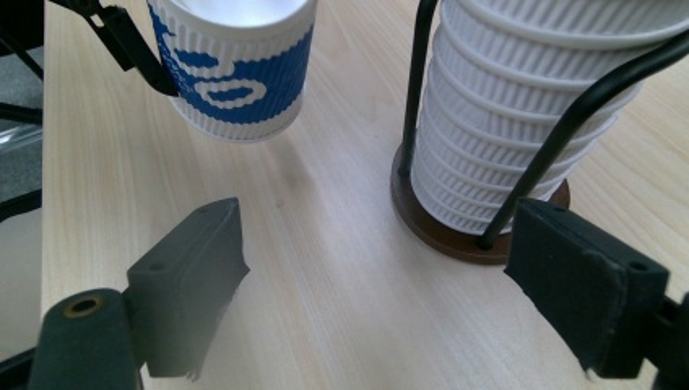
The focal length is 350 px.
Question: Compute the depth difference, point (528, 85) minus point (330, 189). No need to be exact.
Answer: I'd say -12 cm.

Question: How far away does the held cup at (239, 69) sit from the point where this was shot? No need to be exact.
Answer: 13 cm.

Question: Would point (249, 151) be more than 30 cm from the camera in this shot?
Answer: nope

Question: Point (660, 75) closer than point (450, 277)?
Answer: nope

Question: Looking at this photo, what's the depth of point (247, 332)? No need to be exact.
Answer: Depth: 19 cm.

